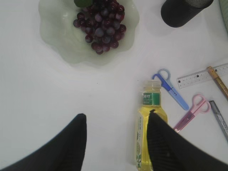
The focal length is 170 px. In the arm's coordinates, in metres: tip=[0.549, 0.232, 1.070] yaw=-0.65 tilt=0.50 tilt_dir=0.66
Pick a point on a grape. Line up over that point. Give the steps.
Grape: at (101, 30)
Spot straight below the gripper: (97, 107)
Gap right in the picture ≈ 0.003 m
Gap up in the picture ≈ 0.165 m
Picture right, in the arm's axes = (cos(yaw), sin(yaw)) = (cos(-0.65), sin(-0.65)) = (0.796, -0.605)
Picture up, in the arm's axes = (-sin(yaw), cos(yaw)) = (0.605, 0.796)
Move = gap right × picture right + gap up × picture up = 0.003 × (0.796, -0.605) + 0.165 × (0.605, 0.796) = (0.102, 0.130) m
Goal = tip + move = (0.549, 0.232) + (0.102, 0.130) = (0.651, 0.362) m
Length of the move = √(0.102² + 0.130²) = 0.165 m
Lined up already (within 0.02 m)? 0.165 ≥ 0.02, so no
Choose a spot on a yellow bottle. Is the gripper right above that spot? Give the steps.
Yellow bottle: at (144, 118)
Spot straight below the gripper: (97, 107)
Gap right in the picture ≈ 0.100 m
Gap up in the picture ≈ -0.021 m
Picture right, in the arm's axes = (cos(yaw), sin(yaw)) = (cos(-0.65), sin(-0.65)) = (0.796, -0.605)
Picture up, in the arm's axes = (-sin(yaw), cos(yaw)) = (0.605, 0.796)
Move = gap right × picture right + gap up × picture up = 0.100 × (0.796, -0.605) + (-0.021) × (0.605, 0.796) = (0.067, -0.077) m
Goal = tip + move = (0.549, 0.232) + (0.067, -0.077) = (0.616, 0.155) m
Length of the move = √(0.067² + (-0.077)²) = 0.102 m
Lined up (within 0.02 m)? 0.102 ≥ 0.02, so no
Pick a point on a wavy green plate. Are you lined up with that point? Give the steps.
Wavy green plate: at (61, 39)
Spot straight below the gripper: (97, 107)
Gap right in the picture ≈ -0.088 m
Gap up in the picture ≈ 0.155 m
Picture right, in the arm's axes = (cos(yaw), sin(yaw)) = (cos(-0.65), sin(-0.65)) = (0.796, -0.605)
Picture up, in the arm's axes = (-sin(yaw), cos(yaw)) = (0.605, 0.796)
Move = gap right × picture right + gap up × picture up = -0.088 × (0.796, -0.605) + 0.155 × (0.605, 0.796) = (0.024, 0.177) m
Goal = tip + move = (0.549, 0.232) + (0.024, 0.177) = (0.573, 0.409) m
Length of the move = √(0.024² + 0.177²) = 0.179 m
Lined up (within 0.02 m)? 0.179 ≥ 0.02, so no
